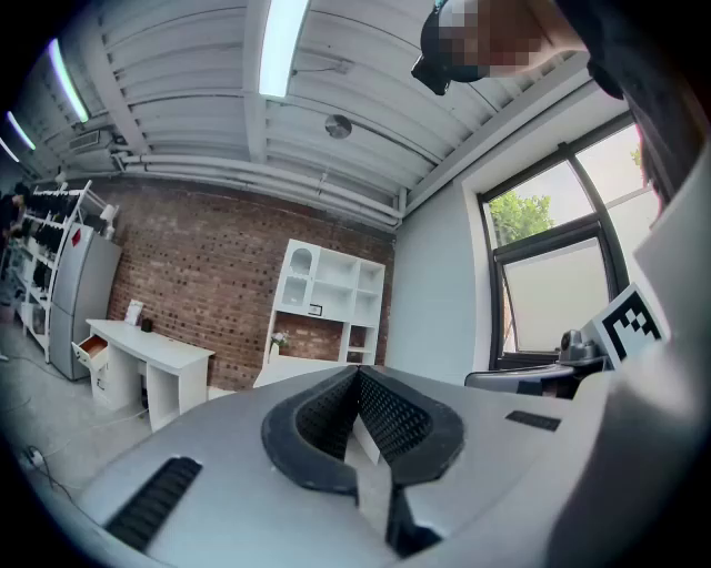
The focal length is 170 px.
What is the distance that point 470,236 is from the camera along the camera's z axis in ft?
3.765

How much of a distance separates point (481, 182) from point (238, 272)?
2495 millimetres

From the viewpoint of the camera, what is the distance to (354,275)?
1.645 metres

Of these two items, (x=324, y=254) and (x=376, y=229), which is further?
(x=376, y=229)

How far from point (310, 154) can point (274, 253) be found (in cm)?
115.5

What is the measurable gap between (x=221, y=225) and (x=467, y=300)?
238.6cm

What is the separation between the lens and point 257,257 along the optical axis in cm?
155.0

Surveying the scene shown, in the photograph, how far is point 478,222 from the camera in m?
1.236

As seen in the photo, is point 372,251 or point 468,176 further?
point 372,251

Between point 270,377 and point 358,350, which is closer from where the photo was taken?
point 270,377

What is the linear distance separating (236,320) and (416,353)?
5.677 feet

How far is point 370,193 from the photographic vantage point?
2033 mm

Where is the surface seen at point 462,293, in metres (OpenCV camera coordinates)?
(0.786, 0.084, 1.140)

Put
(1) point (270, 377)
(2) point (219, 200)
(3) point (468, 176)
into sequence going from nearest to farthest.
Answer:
(1) point (270, 377) → (3) point (468, 176) → (2) point (219, 200)

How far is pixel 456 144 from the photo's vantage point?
1.170m

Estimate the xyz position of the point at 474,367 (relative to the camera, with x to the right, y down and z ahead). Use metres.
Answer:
(0.770, 0.566, 0.905)

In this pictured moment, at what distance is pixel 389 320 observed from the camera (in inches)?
77.20

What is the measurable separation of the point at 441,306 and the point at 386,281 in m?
0.854

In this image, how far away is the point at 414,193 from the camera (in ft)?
5.707

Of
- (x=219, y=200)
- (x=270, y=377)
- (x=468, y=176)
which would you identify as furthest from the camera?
(x=219, y=200)

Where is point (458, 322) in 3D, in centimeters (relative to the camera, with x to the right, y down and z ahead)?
(74.4, 29.8, 112.2)

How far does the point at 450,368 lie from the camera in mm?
1069

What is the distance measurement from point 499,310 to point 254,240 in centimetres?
230.1
